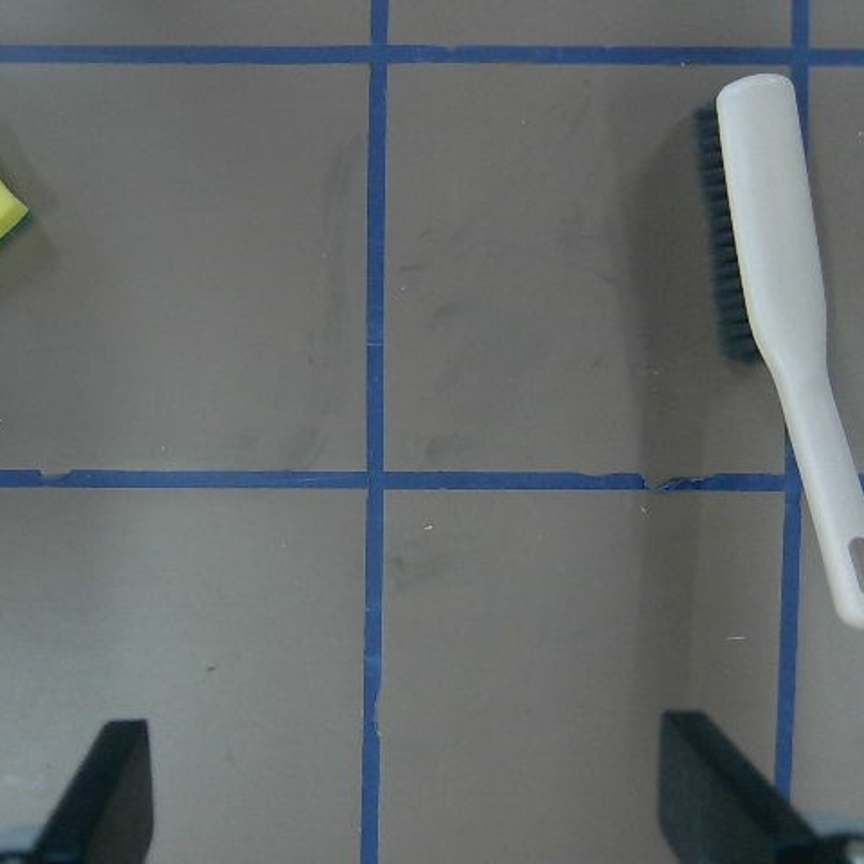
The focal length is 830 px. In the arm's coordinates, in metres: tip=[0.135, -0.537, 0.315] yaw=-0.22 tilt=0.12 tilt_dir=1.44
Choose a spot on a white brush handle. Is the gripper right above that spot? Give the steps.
White brush handle: pixel (769, 189)
Spot straight below the gripper: (368, 547)
Offset right in the picture ≈ 0.202 m
Offset up in the picture ≈ 0.182 m
Picture right, in the arm's axes = (cos(yaw), sin(yaw)) = (cos(-0.22), sin(-0.22)) = (0.976, -0.218)
Picture up, in the arm's axes = (-sin(yaw), cos(yaw)) = (0.218, 0.976)
Move = offset right * picture right + offset up * picture up = 0.202 * (0.976, -0.218) + 0.182 * (0.218, 0.976) = (0.237, 0.134) m
Goal = tip + move = (0.135, -0.537) + (0.237, 0.134) = (0.372, -0.403) m
Distance to move = sqrt(0.237^2 + 0.134^2) = 0.272 m
Lined up (within 0.02 m)? 0.272 >= 0.02, so no
